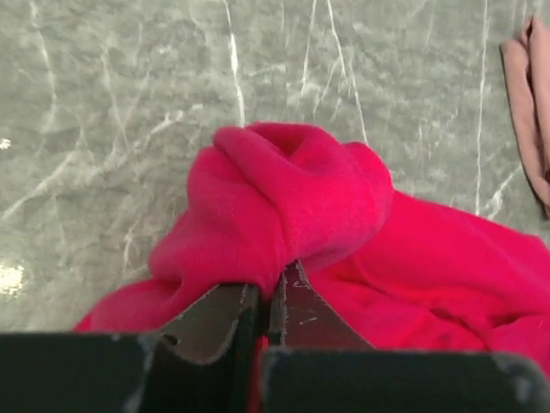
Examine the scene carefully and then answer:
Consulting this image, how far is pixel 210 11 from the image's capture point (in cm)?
34.6

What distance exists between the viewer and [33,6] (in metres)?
0.29

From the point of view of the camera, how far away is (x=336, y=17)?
0.40 m

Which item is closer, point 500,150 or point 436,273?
point 436,273

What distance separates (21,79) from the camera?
279mm

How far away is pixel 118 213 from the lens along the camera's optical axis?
287 mm

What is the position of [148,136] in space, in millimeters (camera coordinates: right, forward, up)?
(-81, 306, 45)

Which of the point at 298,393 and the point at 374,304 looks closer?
the point at 298,393

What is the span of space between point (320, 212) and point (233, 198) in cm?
2.7

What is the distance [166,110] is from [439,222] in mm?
213

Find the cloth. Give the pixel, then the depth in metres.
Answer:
(307,208), 0.131 metres

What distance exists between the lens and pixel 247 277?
0.11 m

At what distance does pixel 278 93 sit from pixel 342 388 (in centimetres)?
34.0

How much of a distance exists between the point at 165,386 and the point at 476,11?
554 mm

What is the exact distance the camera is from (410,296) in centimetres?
34.6

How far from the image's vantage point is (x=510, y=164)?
1.531ft

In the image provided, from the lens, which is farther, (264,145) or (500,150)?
(500,150)

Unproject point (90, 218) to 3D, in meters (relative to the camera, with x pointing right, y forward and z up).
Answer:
(-0.107, 0.280, -0.007)
